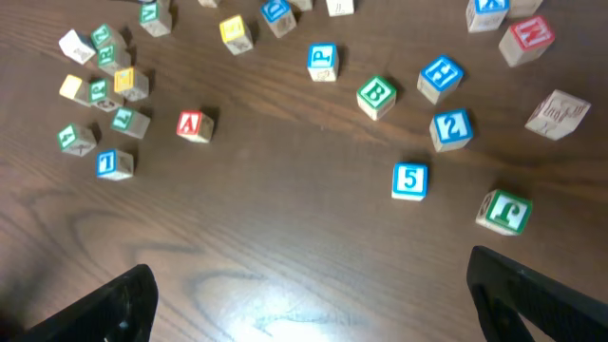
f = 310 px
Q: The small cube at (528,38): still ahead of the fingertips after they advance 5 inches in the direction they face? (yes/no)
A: Yes.
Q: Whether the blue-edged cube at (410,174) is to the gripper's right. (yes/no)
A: Yes.
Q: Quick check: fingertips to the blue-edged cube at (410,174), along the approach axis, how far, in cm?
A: 19.0 centimeters.
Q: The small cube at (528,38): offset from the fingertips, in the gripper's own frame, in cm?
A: 21.5 centimeters right; 6.3 centimeters up; 24.6 centimeters forward.
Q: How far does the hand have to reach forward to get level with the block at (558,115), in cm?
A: 19.5 centimeters.
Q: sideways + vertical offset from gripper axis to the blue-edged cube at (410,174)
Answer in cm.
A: 10.2 centimeters right; 5.4 centimeters down.
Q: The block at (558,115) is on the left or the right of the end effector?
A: Right.
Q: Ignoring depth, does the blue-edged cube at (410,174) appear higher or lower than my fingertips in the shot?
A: Higher.
